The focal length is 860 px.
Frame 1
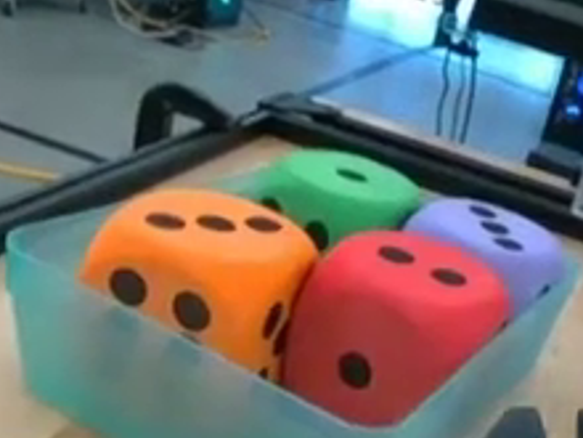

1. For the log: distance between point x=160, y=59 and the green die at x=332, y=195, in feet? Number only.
13
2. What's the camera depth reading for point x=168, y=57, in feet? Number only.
15
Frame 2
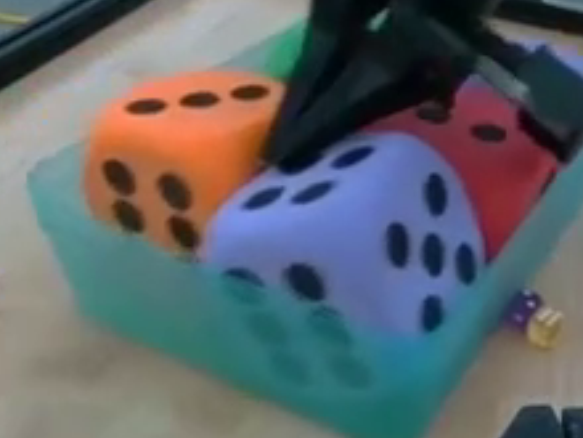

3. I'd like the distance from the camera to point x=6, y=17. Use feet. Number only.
9
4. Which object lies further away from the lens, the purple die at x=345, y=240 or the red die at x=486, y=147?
red die
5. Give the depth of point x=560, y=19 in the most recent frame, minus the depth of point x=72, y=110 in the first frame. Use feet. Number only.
-9
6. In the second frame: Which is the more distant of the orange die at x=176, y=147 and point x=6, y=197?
point x=6, y=197
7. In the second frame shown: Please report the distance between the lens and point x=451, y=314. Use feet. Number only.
1
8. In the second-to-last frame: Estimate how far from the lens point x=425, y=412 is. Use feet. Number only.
1
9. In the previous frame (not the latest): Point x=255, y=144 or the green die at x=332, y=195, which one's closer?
green die at x=332, y=195
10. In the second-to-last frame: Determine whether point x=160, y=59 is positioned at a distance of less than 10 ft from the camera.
No.
